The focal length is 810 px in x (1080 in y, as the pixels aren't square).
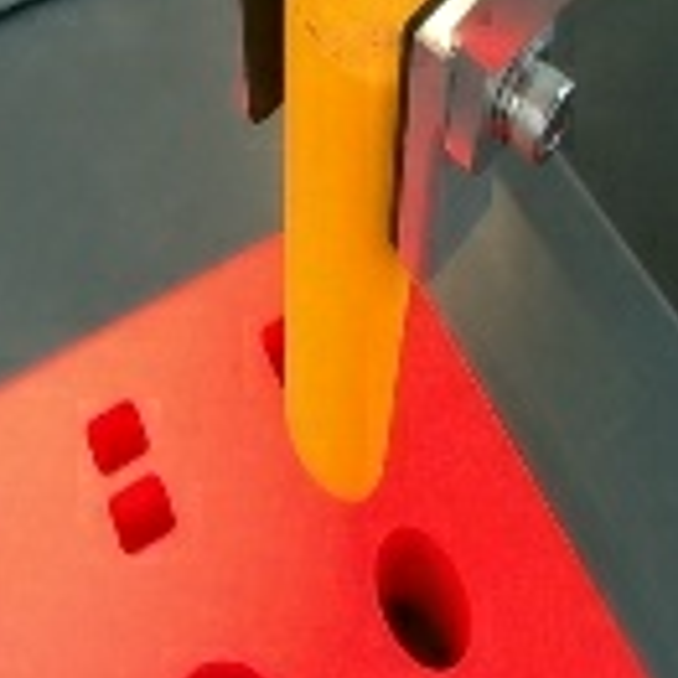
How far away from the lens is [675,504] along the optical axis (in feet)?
1.05

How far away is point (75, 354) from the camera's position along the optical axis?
0.29 metres

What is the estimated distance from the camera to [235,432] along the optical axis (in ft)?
0.92

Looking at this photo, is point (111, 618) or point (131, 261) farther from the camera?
point (131, 261)

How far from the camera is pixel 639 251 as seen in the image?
37.0 cm

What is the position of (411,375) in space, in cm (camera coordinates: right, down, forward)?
(2.6, 1.0, 28.9)

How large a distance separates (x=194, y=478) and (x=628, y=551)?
16.7 centimetres

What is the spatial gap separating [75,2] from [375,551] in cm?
32.0

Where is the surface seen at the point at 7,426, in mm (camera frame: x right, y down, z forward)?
(-117, 23, 281)

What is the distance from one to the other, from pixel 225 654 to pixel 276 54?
5.95 inches

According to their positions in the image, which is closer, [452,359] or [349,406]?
[349,406]

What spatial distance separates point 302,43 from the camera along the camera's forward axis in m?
0.13

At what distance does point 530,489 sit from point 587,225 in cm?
14.5

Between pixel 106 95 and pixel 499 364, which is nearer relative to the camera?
pixel 499 364

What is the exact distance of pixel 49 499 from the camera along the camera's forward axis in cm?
26.9

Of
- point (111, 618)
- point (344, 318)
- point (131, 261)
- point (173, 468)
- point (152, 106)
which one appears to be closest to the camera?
point (344, 318)

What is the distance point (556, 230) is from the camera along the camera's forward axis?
38.0 cm

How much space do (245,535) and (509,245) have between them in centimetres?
17.7

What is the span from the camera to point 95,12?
1.479 ft

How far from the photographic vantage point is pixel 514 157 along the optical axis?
39.8 centimetres

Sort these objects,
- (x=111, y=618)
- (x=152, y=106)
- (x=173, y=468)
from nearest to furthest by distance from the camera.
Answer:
(x=111, y=618) → (x=173, y=468) → (x=152, y=106)

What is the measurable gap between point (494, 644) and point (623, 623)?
0.08m

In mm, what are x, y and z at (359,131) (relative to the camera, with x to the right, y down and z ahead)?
(3, -25, 130)
